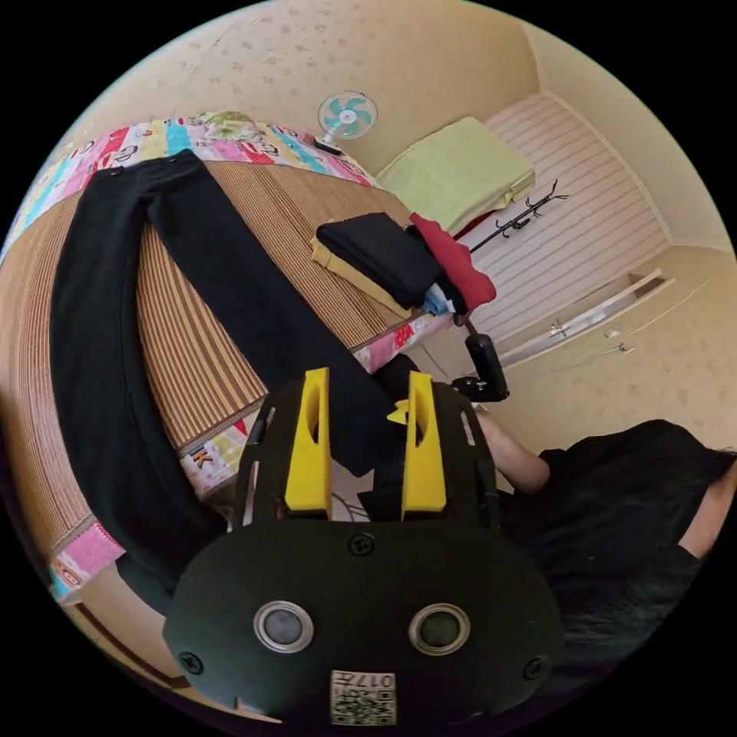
The real-world distance between pixel 227,383 and the bed near 193,361 is approximately 5.9 centimetres.
As for pixel 221,289 and the bed near 193,361, the farther away is pixel 221,289.
distance from pixel 548,335 to the black pants near 230,283 is roughly 183.0 centimetres
The distance from the camera to the black pants near 230,283 comes out to 29.0 centimetres.
